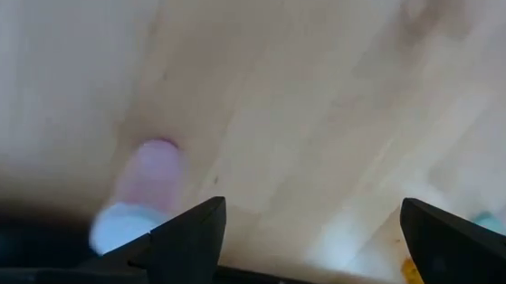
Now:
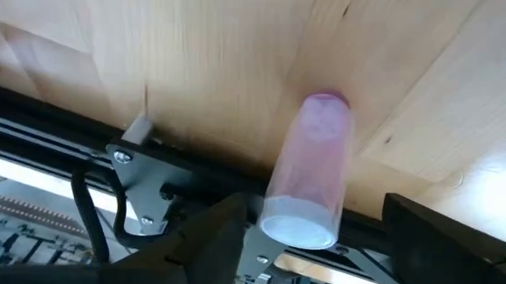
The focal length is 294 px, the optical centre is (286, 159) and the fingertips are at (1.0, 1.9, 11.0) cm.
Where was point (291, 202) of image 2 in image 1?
[122, 206]
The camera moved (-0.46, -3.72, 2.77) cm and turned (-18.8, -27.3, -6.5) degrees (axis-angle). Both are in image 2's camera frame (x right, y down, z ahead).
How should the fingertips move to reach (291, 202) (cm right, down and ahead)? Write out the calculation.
Match in image 1: (122, 206)
Lens distortion: small
Without the rotation = (122, 206) rotated by (18.8, 27.3, 6.5) degrees = (278, 98)
Disparity in y = 98 - 202 = -104 px
Pixels from centre = 98 - 159 = -61 px
Depth = (focal length · move down - pixels from centre · move ahead) / disparity = (294 · (-3.72) - (-61) · 2.77) / (-104) = (-1093.68 - (-168.97)) / (-104) = -924.71 / (-104) = 8.9 cm
Right of the camera = (x - centre x) · depth / focal length = (291 - 286) · 8.9 / 294 = 0.2 cm
Down from the camera = (y - centre y) · depth / focal length = (202 - 159) · 8.9 / 294 = 1.3 cm
From the fingertips = (right, down, depth) - fingertips = (0.2, 1.3, 8.9) - (1.0, 1.9, 11.0) = (-0.8, -0.6, -2.1) cm
Between the fingers? maybe
